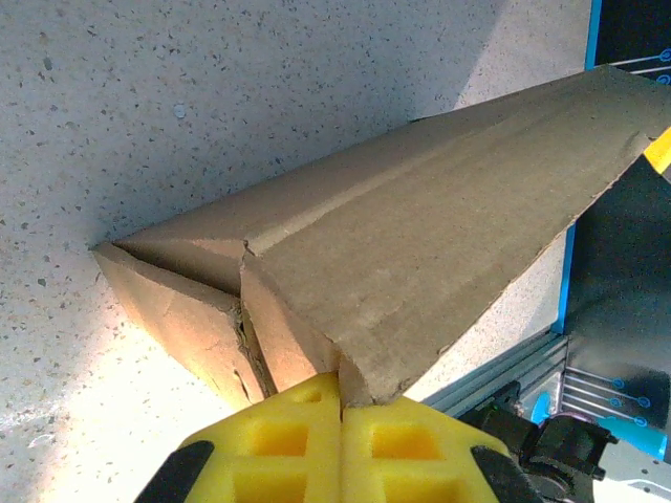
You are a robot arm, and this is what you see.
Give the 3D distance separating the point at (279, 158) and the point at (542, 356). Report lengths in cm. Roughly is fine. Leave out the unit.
61
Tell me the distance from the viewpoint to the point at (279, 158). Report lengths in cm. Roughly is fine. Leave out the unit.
28
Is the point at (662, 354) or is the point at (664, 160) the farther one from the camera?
point at (662, 354)
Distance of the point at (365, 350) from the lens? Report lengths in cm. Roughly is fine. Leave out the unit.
8
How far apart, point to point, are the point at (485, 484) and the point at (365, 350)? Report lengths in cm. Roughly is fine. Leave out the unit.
3
